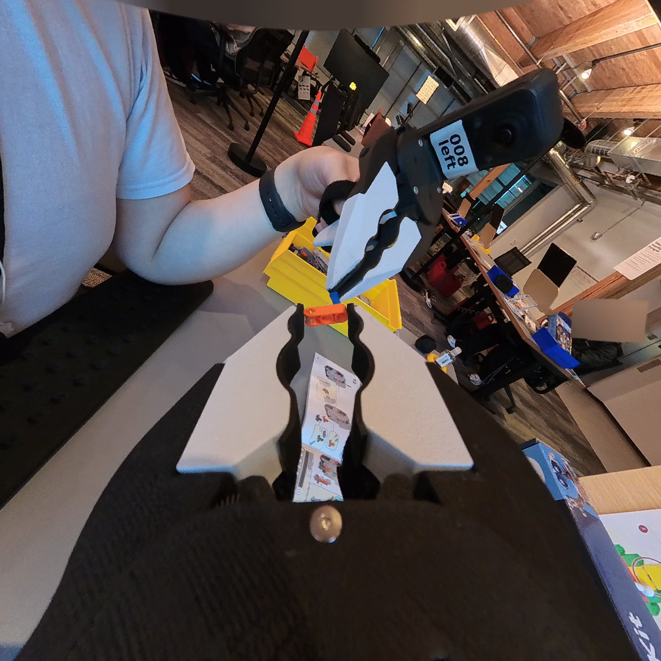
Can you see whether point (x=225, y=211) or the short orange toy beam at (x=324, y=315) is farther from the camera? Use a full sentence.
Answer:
In terms of distance to the camera, between point (x=225, y=211) and the short orange toy beam at (x=324, y=315) the larger belongs to point (x=225, y=211).
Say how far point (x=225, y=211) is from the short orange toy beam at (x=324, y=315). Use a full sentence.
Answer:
Measured point to point, point (x=225, y=211) and the short orange toy beam at (x=324, y=315) are 0.25 metres apart.
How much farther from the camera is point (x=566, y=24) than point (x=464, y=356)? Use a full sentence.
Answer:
Point (x=566, y=24) sits deeper in the scene than point (x=464, y=356), by 1.18 metres.
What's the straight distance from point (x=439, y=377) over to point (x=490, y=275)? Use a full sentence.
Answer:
A straight line from point (x=439, y=377) to point (x=490, y=275) would be 3.10 metres long.
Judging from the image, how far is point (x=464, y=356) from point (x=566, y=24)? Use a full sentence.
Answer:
Taking depth into account, point (x=464, y=356) and point (x=566, y=24) are 5.41 metres apart.
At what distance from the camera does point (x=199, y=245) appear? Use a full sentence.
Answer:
In this image, the depth of point (x=199, y=245) is roughly 0.34 metres.
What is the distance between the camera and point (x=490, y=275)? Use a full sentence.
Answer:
Point (x=490, y=275) is at a depth of 2.72 metres.
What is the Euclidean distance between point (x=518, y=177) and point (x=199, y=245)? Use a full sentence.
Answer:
The distance from point (x=518, y=177) to point (x=199, y=245) is 3.79 metres.
